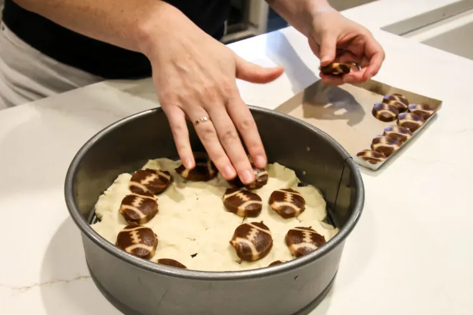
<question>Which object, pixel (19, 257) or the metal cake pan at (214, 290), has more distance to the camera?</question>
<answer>Pixel (19, 257)</answer>
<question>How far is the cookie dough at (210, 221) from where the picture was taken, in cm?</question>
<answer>65.7 cm</answer>
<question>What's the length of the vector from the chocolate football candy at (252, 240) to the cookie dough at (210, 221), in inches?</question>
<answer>2.5 in</answer>
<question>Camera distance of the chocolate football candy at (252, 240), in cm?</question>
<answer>60.7 cm</answer>
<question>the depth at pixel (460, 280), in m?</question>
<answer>0.627 m</answer>
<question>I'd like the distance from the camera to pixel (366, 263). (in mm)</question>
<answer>643 mm</answer>
